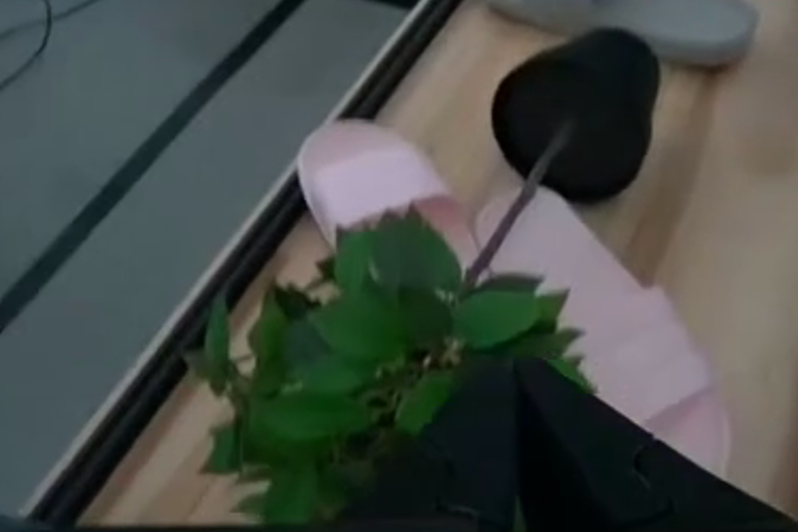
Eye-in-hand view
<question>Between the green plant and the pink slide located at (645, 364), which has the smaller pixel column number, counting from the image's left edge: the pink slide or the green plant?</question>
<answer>the green plant</answer>
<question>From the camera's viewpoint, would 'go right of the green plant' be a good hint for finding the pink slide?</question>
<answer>yes</answer>
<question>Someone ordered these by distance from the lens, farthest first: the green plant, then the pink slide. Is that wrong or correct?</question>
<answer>wrong</answer>
